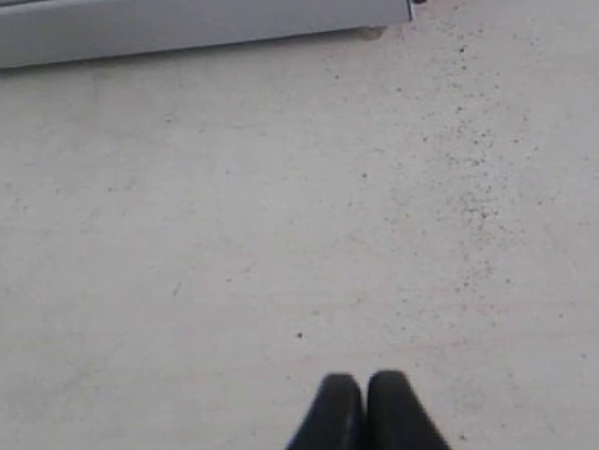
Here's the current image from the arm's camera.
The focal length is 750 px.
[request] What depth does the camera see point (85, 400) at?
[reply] About 230 mm from the camera.
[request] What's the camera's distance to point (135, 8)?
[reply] Close to 237 mm.
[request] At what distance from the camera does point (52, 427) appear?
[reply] Around 230 mm.
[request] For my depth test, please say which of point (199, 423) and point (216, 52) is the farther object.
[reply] It's point (216, 52).
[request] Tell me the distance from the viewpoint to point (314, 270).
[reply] Somewhere near 226 mm.
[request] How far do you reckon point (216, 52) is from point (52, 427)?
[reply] About 130 mm apart.
